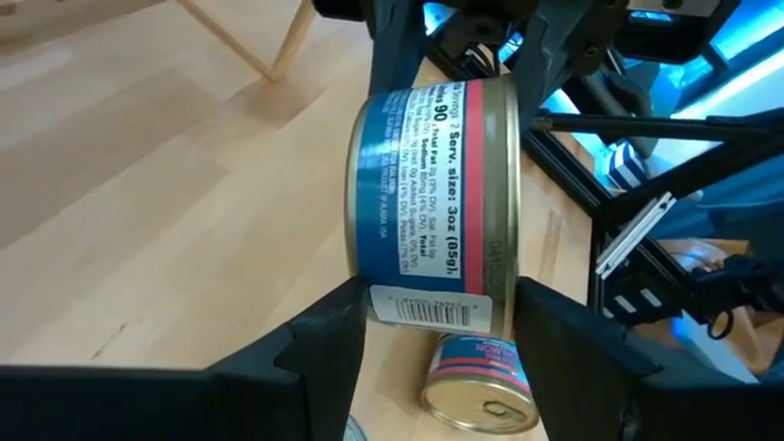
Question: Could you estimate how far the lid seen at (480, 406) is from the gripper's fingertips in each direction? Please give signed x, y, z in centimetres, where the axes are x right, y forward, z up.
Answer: [5.4, 18.5, -11.7]

